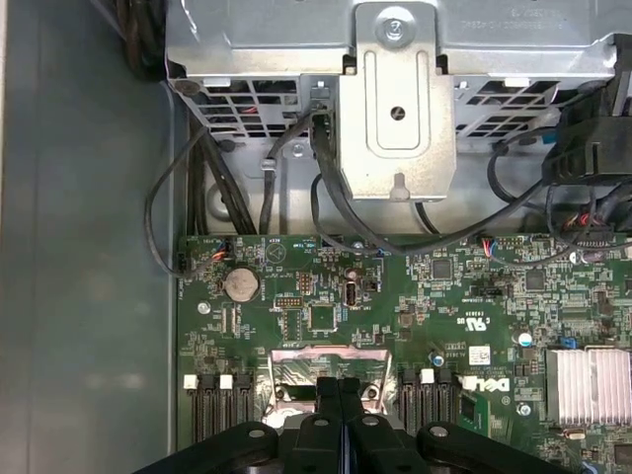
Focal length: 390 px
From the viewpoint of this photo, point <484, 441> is 10.0 centimetres away.
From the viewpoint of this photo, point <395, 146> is 16.1 centimetres away.
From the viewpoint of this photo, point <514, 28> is 16.5 centimetres away.
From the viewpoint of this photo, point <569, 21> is 16.5 centimetres away.
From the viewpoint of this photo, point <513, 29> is 16.5 centimetres away.
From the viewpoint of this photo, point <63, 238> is 12.5 centimetres away.
